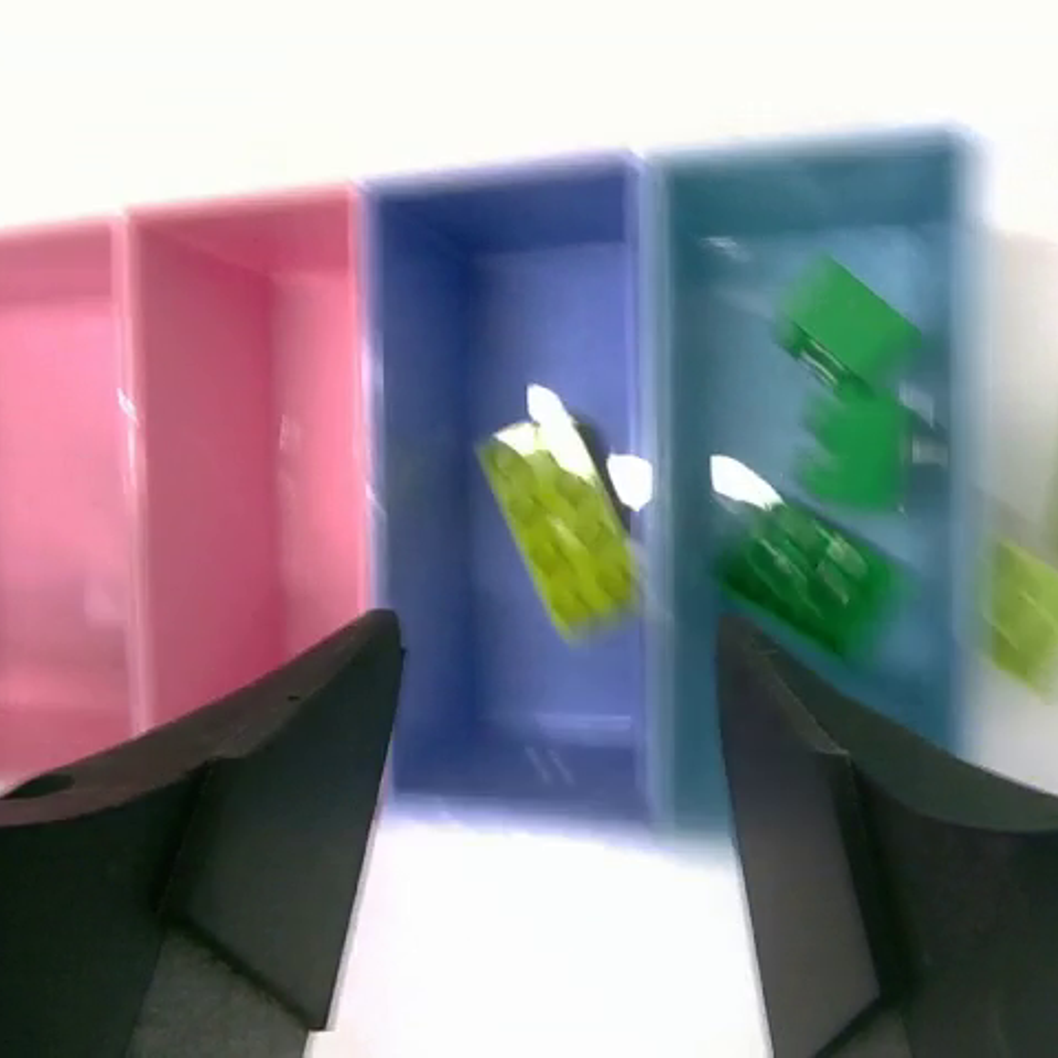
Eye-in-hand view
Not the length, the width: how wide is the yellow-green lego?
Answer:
About 3.3 cm
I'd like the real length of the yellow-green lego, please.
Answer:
About 6.7 cm
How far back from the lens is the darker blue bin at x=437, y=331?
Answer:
About 26.6 cm
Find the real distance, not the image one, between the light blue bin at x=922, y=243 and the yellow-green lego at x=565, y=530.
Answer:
About 13.2 cm
